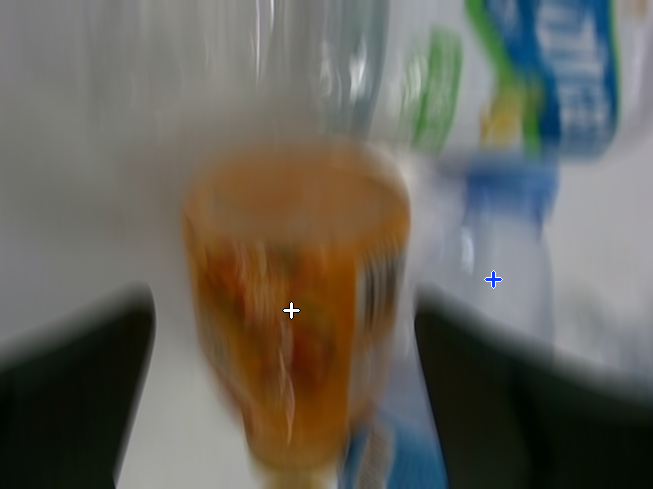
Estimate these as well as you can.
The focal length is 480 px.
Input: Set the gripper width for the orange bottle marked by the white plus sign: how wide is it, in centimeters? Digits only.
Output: 5.4
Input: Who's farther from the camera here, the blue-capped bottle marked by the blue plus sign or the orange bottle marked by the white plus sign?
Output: blue-capped bottle
